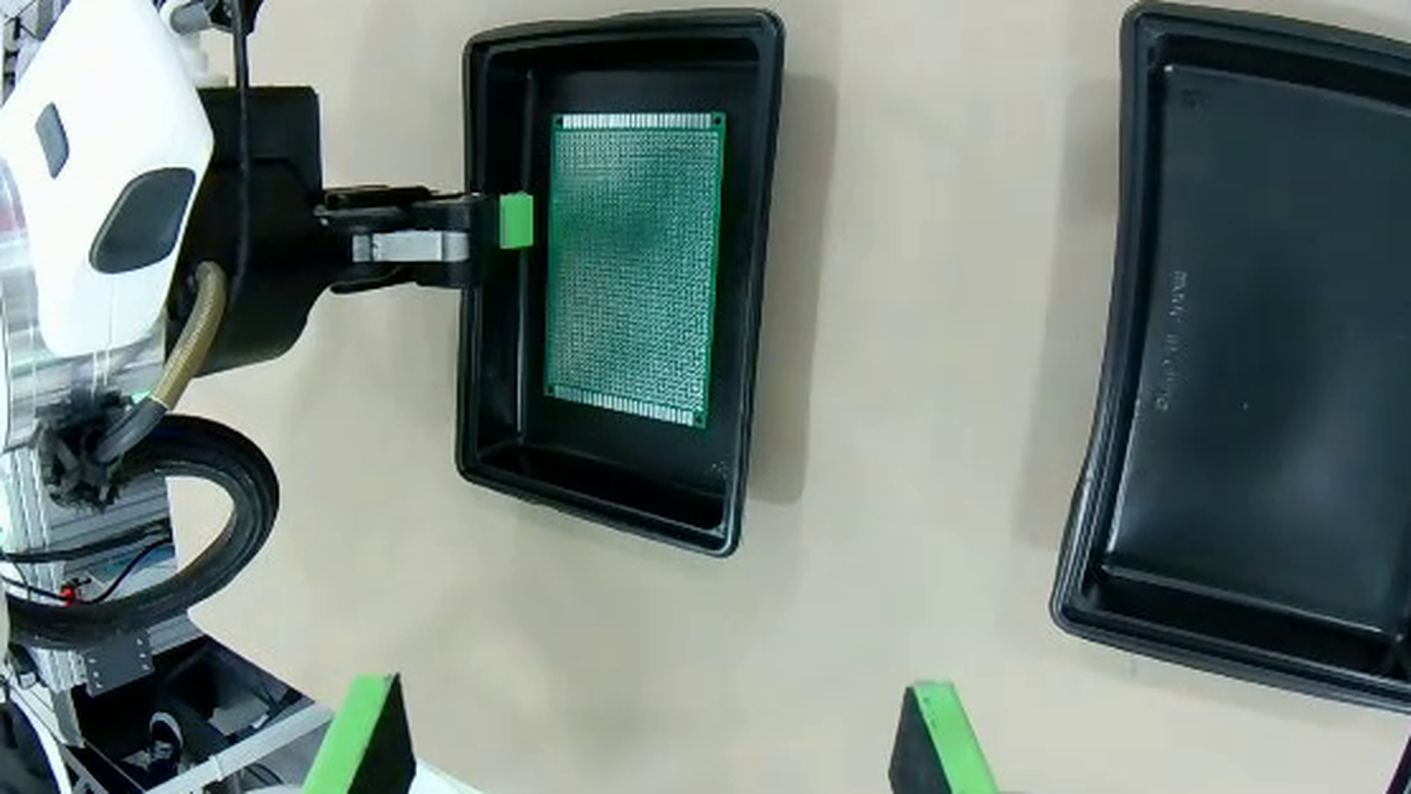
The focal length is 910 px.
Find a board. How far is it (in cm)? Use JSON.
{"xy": [635, 270], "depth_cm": 35.3}
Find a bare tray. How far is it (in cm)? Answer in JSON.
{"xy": [1277, 374], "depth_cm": 23.0}
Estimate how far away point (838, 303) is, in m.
0.310
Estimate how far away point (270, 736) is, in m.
1.877
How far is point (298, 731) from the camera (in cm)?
194.7
